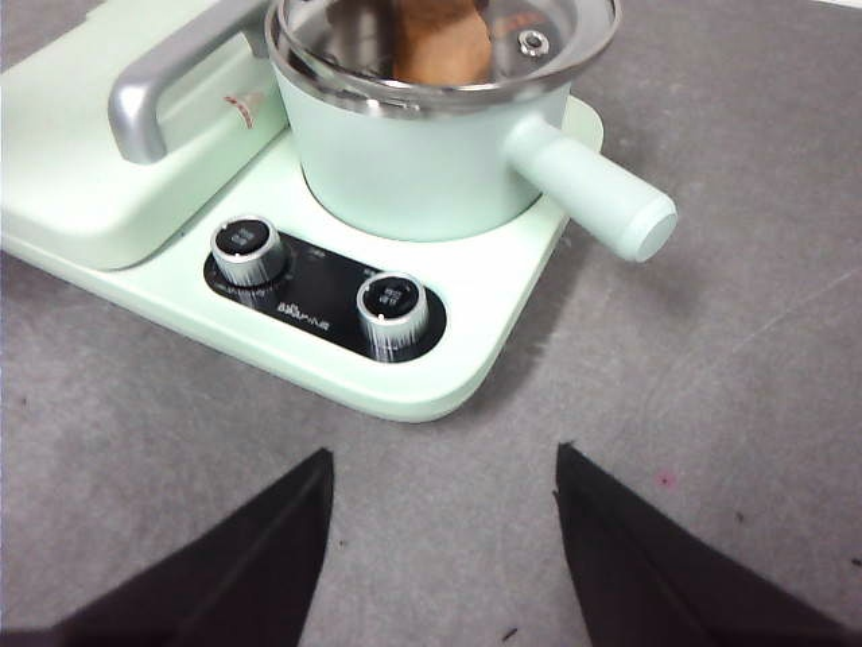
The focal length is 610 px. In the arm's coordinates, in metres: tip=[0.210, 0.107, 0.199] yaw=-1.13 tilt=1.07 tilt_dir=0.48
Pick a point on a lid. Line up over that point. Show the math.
Lid: pixel (420, 54)
Spot straight below the gripper: below the image
Error right in the image ≈ -0.014 m
Error up in the image ≈ 0.237 m
Image right, in the arm's axes = (cos(yaw), sin(yaw)) = (cos(-1.13), sin(-1.13)) = (0.427, -0.904)
Image up, in the arm's axes = (-sin(yaw), cos(yaw)) = (0.904, 0.427)
Move = error right × image right + error up × image up = -0.014 × (0.427, -0.904) + 0.237 × (0.904, 0.427) = (0.208, 0.114) m
New position = tip + move = (0.210, 0.107) + (0.208, 0.114) = (0.418, 0.221) m
Length of the move = √(0.208² + 0.114²) = 0.237 m
Lined up before moving (within 0.02 m)? 0.237 ≥ 0.02, so no
